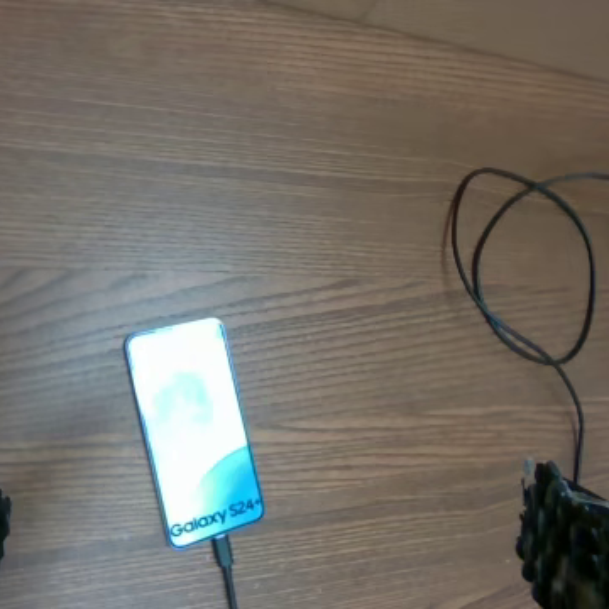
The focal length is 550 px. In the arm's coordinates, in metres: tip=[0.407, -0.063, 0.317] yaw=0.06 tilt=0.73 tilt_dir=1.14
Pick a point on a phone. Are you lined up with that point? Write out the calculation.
Phone: pixel (178, 354)
Where the gripper would land, going straight down: (88, 426)
Offset right in the picture ≈ 0.060 m
Offset up in the picture ≈ 0.052 m
Picture right, in the arm's axes = (cos(yaw), sin(yaw)) = (cos(0.06), sin(0.06)) = (0.998, 0.060)
Picture up, in the arm's axes = (-sin(yaw), cos(yaw)) = (-0.060, 0.998)
Move = offset right · picture right + offset up · picture up = 0.060 · (0.998, 0.060) + 0.052 · (-0.060, 0.998) = (0.057, 0.055) m
New position = tip + move = (0.407, -0.063) + (0.057, 0.055) = (0.464, -0.008) m
Distance to move = √(0.057² + 0.055²) = 0.079 m
Lined up (within 0.02 m)? 0.079 ≥ 0.02, so no
